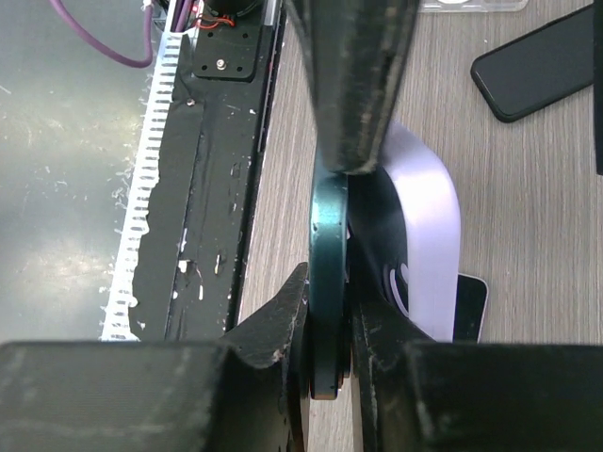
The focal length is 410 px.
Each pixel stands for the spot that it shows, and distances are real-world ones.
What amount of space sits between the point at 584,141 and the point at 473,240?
14.7 centimetres

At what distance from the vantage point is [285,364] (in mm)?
66

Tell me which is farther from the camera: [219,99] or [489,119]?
[219,99]

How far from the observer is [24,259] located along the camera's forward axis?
1.509 ft

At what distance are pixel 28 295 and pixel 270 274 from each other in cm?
25.9

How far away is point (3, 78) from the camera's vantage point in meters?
0.509

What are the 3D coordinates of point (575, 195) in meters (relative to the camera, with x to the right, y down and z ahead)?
(0.260, -0.029, 0.362)

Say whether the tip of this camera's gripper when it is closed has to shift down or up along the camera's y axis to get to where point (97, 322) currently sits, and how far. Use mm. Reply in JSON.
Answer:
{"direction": "down", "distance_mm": 81}

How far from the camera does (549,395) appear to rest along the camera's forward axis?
30mm

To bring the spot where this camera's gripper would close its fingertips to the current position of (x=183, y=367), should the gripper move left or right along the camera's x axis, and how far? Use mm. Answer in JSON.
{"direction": "left", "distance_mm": 21}

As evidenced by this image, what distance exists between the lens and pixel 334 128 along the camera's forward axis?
73mm

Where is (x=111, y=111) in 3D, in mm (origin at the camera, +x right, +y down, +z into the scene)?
(-210, -128, 474)

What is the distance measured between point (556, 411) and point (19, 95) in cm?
60.6

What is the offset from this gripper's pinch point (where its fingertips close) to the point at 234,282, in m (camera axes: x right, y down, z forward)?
(-0.078, 0.040, 0.266)

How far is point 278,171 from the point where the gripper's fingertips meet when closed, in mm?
288

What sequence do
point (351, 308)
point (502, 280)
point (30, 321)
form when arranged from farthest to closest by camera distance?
point (30, 321)
point (502, 280)
point (351, 308)

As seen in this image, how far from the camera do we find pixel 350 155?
0.076 metres

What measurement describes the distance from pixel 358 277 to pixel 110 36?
0.498 metres

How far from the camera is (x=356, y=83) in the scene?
0.064m

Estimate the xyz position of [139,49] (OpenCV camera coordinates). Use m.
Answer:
(-0.183, -0.202, 0.483)

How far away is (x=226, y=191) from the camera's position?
0.432 metres

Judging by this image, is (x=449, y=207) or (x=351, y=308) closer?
(x=449, y=207)

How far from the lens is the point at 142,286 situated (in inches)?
16.86

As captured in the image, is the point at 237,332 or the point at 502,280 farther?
the point at 502,280

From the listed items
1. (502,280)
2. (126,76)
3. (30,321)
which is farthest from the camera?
(126,76)

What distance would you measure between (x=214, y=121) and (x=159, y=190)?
0.093 m

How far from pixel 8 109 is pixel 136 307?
284 millimetres
